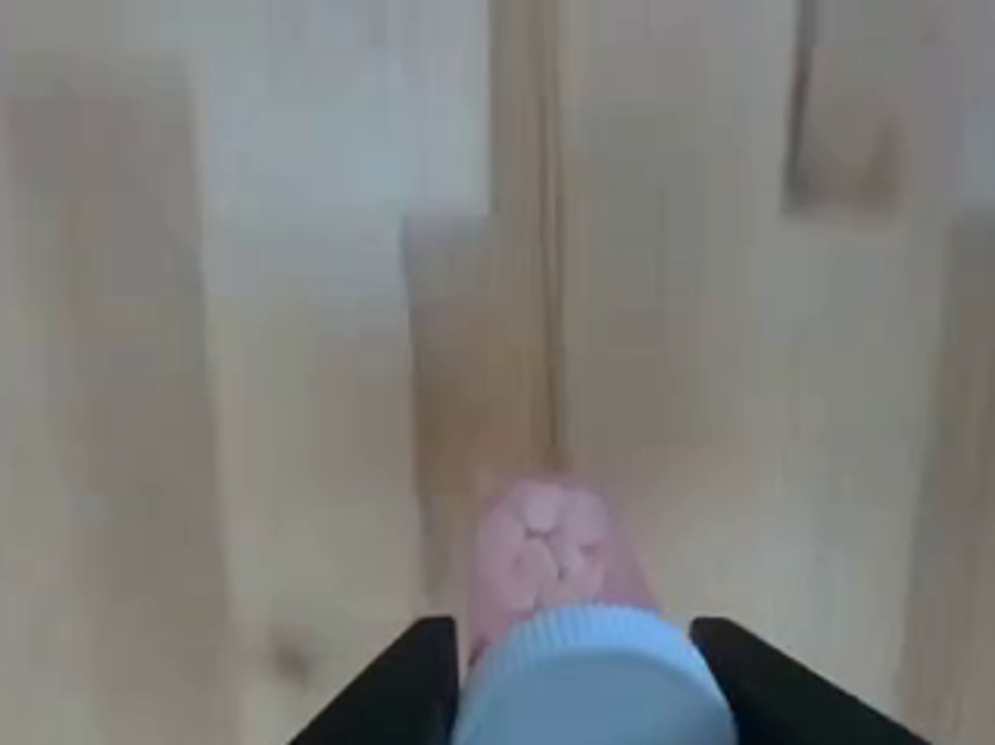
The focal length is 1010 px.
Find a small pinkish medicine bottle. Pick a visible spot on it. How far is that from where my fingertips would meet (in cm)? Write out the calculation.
Where the fingertips would meet: at (602, 678), depth ≈ 10.9 cm
Small pinkish medicine bottle: at (594, 737), depth ≈ 8.4 cm
Forward = object depth - fingertip depth = 8.4 - 10.9 = -2.5 cm
Right of the fingertips ≈ -0.3 cm
Down from the fingertips ≈ 0.1 cm
Total distance = sqrt(forward^2 + right^2 + down^2) = sqrt((-2.5)^2 + (-0.3)^2 + 0.1^2) = 2.5 cm
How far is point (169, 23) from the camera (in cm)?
14.5
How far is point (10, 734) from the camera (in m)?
0.176
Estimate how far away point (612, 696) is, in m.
0.083
